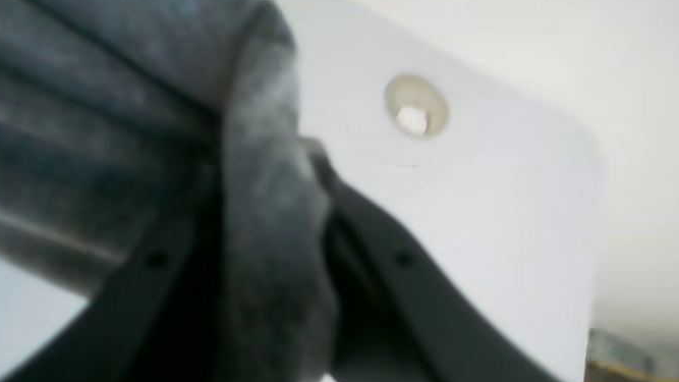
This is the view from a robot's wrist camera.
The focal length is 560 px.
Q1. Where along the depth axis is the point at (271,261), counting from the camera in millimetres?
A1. 91

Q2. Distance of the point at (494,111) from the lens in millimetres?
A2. 553

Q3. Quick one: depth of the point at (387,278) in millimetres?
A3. 80

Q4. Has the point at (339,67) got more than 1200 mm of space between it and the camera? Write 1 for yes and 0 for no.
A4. 0

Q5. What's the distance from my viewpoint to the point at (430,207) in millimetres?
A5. 489

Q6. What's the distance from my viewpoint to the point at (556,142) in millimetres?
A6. 584

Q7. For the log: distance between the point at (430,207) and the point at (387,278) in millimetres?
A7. 414

